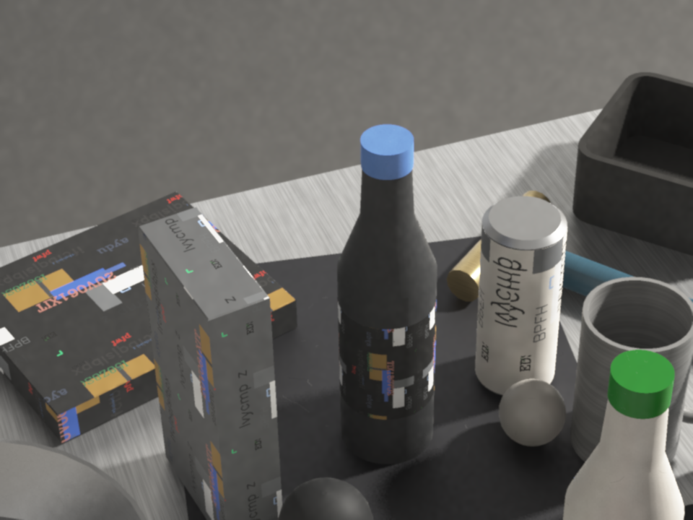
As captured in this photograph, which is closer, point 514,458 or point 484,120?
point 514,458

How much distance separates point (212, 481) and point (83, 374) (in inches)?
6.01

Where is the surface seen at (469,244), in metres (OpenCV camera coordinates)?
(0.091, -0.012, 1.216)

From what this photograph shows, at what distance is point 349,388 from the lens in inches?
40.09

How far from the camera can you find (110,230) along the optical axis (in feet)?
3.913

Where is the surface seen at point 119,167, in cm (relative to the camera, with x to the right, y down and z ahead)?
(-38.7, -15.7, 279.3)

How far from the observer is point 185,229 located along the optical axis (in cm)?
92.9

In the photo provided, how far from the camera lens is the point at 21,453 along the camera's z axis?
100.3 cm

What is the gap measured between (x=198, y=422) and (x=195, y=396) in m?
0.021

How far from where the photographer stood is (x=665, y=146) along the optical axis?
1305 mm

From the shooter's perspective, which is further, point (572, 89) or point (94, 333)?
point (572, 89)

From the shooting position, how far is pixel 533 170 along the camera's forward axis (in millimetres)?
1288

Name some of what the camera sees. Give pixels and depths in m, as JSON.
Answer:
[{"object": "box", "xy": [212, 368], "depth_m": 0.891}, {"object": "can", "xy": [519, 292], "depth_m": 1.026}]

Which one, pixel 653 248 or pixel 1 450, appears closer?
pixel 1 450

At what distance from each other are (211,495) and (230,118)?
196.6 centimetres

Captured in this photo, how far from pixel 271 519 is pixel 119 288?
234mm

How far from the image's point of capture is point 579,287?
115.5 centimetres

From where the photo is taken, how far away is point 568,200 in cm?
125.8
